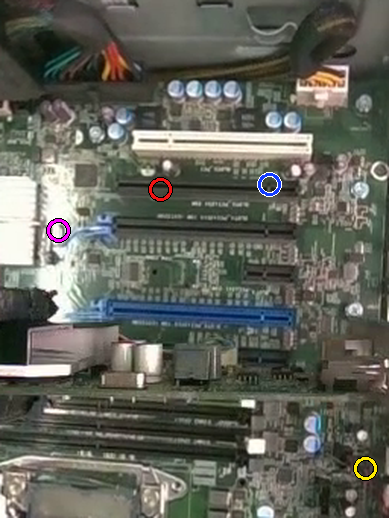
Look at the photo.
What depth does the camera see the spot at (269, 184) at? Roughly 0.291 m
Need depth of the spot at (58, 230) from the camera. Roughly 0.308 m
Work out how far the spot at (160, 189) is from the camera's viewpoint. Roughly 0.300 m
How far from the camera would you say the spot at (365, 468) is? Roughly 0.278 m
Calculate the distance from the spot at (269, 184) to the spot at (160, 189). Roughly 0.054 m
